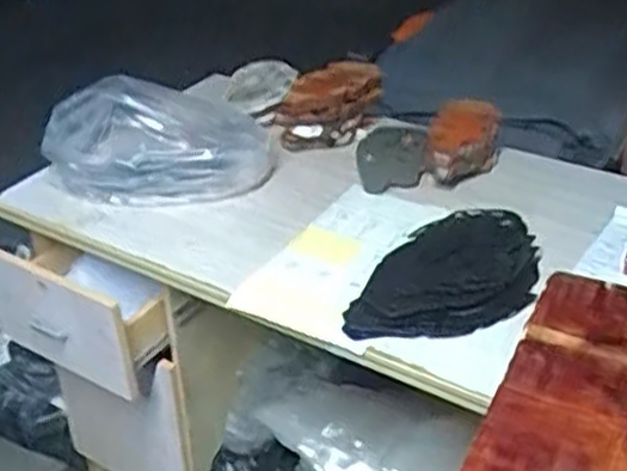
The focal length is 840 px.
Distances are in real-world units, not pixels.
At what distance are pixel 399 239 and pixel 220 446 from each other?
1.832 ft

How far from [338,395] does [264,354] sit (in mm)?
156

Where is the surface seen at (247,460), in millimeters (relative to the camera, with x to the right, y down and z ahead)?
(-112, 383, 1433)

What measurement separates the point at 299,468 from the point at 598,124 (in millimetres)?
923

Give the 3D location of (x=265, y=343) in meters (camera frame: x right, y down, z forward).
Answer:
(-0.084, 0.191, 1.490)

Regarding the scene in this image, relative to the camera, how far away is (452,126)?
4.400 ft

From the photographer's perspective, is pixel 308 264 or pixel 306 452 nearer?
pixel 308 264

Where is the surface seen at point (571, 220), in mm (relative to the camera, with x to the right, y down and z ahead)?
(371, -21, 1216)

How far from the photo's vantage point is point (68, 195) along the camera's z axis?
132.9 centimetres

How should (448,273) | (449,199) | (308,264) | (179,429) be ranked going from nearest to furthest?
(448,273), (308,264), (449,199), (179,429)

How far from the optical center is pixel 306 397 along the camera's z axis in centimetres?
143.4

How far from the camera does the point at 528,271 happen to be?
3.566 ft

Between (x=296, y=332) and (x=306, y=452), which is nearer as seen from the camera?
(x=296, y=332)

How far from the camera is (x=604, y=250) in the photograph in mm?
1145

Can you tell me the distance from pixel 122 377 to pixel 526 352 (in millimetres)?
657

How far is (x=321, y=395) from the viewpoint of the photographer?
1.43 metres

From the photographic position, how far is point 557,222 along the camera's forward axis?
1217 millimetres

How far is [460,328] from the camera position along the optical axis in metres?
1.02

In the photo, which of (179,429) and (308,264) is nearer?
(308,264)

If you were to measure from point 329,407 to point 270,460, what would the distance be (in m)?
0.13

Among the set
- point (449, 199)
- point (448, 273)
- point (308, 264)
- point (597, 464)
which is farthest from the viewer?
point (449, 199)

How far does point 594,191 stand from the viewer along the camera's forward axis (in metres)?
1.26

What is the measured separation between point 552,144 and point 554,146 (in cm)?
1.5
